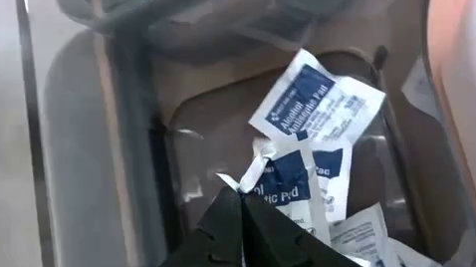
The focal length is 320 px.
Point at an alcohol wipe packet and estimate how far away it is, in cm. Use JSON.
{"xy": [319, 103], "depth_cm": 16.4}
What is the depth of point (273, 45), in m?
0.18
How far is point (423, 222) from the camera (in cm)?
14.6
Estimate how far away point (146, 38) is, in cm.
14.5
